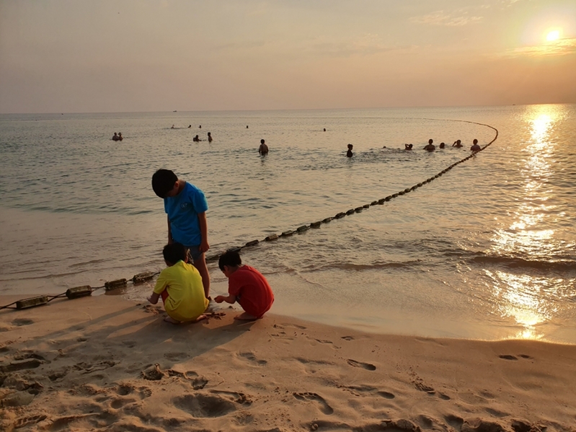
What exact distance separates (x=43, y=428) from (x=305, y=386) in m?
1.86

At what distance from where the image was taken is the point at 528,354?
4010 mm

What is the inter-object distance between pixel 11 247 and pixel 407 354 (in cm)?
778

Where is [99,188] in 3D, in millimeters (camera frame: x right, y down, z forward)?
(-6759, -981, 15475)

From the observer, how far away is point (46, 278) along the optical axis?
6.72 meters

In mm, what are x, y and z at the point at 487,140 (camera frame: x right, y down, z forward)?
(15708, -5956, 33986)

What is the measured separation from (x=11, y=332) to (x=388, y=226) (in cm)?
716

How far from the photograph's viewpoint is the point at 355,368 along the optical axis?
3.72 meters

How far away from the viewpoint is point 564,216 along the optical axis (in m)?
10.0

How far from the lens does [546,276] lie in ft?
21.0

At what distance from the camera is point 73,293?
563 centimetres

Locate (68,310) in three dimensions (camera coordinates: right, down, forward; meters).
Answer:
(-2.64, 1.13, 5.19)

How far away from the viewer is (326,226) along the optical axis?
31.7ft

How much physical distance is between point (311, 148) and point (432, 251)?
80.3 ft

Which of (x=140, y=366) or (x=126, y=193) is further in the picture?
(x=126, y=193)

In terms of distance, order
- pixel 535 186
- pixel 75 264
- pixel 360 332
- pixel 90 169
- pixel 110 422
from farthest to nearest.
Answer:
pixel 90 169
pixel 535 186
pixel 75 264
pixel 360 332
pixel 110 422

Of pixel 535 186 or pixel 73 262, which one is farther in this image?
pixel 535 186

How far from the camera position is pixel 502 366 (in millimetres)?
3795

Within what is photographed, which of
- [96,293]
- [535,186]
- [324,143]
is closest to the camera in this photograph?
[96,293]

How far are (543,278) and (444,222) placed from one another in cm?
341

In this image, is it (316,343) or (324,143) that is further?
(324,143)

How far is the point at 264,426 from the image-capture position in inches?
115

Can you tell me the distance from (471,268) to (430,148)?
838 inches
